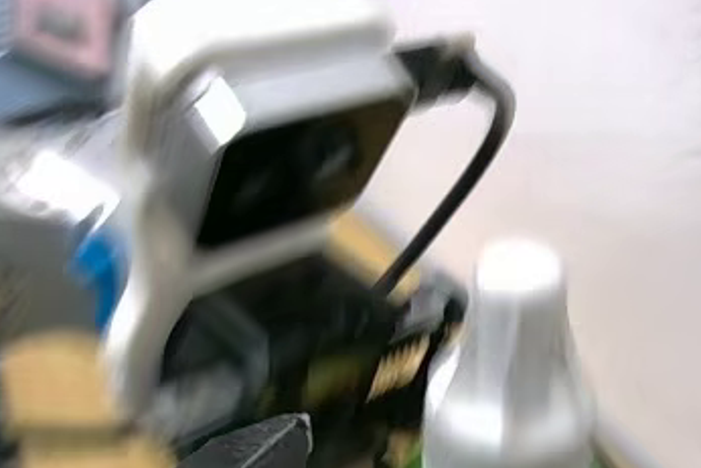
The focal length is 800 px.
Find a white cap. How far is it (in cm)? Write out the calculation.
Position in the image: (507, 400)
Opposite edges: (427, 387), (589, 394)
Size in pixels = √((589 - 427)² + (394 - 387)²) = 162 px
True size ≈ 2.4 cm
Distance = focal length × true size / size in pixels = 800 × 2.4 / 162 = 11.9 cm
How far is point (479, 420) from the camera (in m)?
0.115
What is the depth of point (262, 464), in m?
0.087
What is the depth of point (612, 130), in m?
0.358
